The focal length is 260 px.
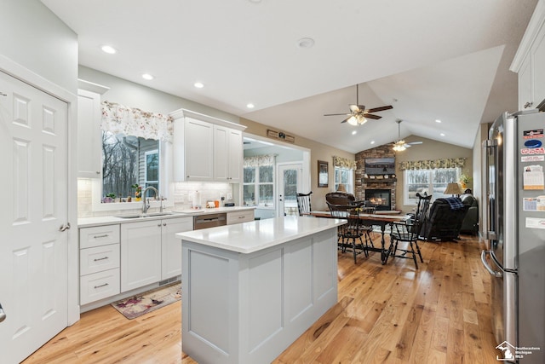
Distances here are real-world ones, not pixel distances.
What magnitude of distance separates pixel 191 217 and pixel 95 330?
5.12ft

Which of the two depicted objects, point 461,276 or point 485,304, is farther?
point 461,276

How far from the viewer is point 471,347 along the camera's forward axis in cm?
204

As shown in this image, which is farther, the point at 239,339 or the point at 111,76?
the point at 111,76

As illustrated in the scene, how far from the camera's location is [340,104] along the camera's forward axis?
235 inches

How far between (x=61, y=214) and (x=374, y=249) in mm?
4304

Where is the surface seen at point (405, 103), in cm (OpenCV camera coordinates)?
(312, -184, 601)

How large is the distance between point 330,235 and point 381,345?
103 cm

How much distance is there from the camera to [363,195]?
10.5 meters

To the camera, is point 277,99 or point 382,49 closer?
point 382,49

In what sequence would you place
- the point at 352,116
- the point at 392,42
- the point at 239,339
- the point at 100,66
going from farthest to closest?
1. the point at 352,116
2. the point at 100,66
3. the point at 392,42
4. the point at 239,339

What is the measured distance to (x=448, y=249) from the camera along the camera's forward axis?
521 cm

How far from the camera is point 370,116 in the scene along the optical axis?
5.12 m

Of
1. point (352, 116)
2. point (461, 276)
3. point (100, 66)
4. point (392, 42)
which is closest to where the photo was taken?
point (392, 42)

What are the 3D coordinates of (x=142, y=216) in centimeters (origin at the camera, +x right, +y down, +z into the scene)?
(-162, 44, 321)

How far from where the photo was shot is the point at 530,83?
1.92m

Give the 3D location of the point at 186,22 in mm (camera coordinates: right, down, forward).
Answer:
(-763, -1406, 2264)

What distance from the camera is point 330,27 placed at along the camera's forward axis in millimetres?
2303

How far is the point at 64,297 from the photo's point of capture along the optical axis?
89.7 inches

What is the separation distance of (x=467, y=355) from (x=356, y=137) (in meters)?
7.34

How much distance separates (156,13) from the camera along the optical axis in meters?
2.15

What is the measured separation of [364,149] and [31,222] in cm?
1026

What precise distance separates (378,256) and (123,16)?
16.3ft
